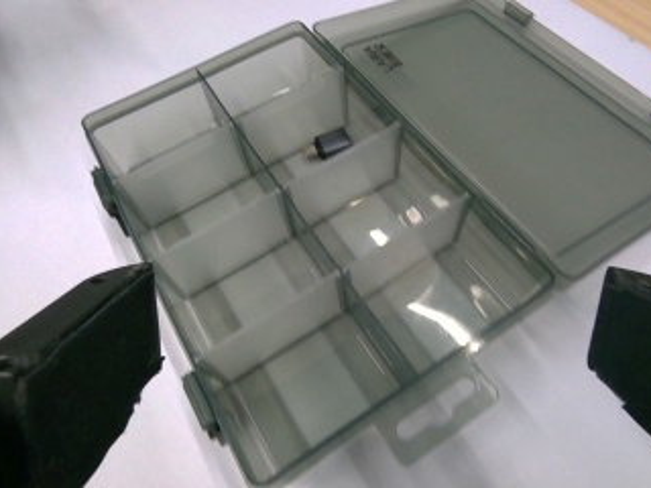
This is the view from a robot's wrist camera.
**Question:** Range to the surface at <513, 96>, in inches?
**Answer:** It's about 10.2 in away.

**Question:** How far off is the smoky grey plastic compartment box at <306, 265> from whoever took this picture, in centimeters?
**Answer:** Roughly 21.8 cm.

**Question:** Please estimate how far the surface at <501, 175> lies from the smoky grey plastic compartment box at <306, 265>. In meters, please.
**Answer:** About 0.113 m, straight-line.

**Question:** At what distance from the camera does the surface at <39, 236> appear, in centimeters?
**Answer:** About 24.3 cm.

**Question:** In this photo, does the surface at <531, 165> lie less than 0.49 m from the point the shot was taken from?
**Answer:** Yes

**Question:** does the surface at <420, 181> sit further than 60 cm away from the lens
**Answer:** No

